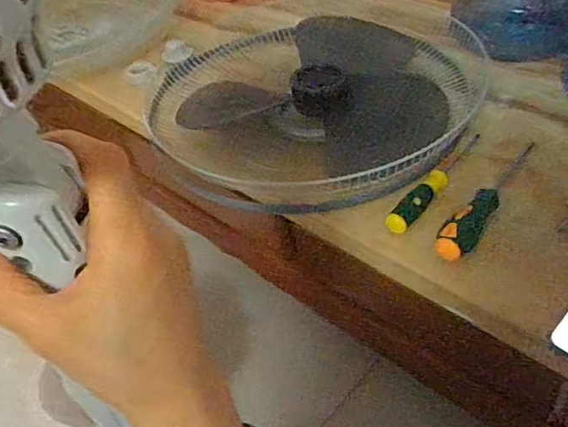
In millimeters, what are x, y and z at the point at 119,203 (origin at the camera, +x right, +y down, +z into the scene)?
(-67, -4, 227)

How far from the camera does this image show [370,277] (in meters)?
0.867

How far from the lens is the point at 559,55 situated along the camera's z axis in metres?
0.718

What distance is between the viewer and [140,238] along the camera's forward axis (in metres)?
0.228

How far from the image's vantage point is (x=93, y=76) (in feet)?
2.968

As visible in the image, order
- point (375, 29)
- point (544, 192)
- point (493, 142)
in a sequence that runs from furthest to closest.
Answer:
point (375, 29) → point (493, 142) → point (544, 192)

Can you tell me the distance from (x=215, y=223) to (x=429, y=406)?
464 millimetres

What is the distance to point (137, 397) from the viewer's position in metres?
0.227

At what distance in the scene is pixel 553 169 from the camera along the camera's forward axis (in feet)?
1.918

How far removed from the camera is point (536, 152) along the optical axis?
0.618 meters

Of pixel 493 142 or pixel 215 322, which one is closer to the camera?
pixel 493 142

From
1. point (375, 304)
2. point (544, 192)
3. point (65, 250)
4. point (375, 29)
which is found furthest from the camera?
point (375, 304)

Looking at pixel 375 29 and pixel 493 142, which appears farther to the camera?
pixel 375 29

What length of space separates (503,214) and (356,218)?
0.161 metres

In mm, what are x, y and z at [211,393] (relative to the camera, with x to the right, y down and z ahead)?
(-33, 82, 247)

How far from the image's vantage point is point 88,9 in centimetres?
115.6

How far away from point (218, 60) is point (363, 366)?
1.846 ft

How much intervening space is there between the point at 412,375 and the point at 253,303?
364mm

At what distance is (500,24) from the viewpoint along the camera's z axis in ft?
2.518

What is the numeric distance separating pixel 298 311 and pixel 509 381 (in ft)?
1.455

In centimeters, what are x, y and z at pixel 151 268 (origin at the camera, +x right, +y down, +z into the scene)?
(-5.6, 2.3, 22.9)

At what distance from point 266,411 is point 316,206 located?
589 mm

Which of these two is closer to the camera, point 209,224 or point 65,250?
point 65,250
